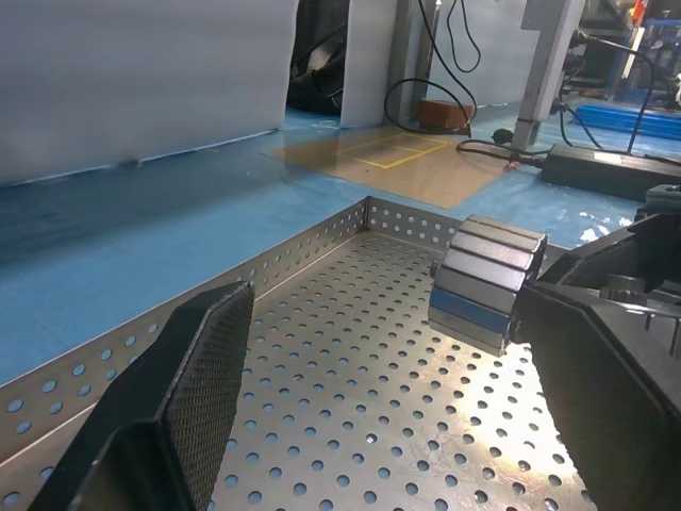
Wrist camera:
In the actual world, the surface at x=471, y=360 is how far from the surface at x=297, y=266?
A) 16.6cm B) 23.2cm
A
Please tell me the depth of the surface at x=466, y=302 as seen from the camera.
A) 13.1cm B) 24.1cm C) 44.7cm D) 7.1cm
A
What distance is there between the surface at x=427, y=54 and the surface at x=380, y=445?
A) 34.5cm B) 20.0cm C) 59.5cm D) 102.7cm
D
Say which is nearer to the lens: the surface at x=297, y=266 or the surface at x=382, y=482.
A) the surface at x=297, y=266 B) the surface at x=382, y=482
B
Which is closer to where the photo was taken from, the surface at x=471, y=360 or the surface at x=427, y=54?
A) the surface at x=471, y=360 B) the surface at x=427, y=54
A
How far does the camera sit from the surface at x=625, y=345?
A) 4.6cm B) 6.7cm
B
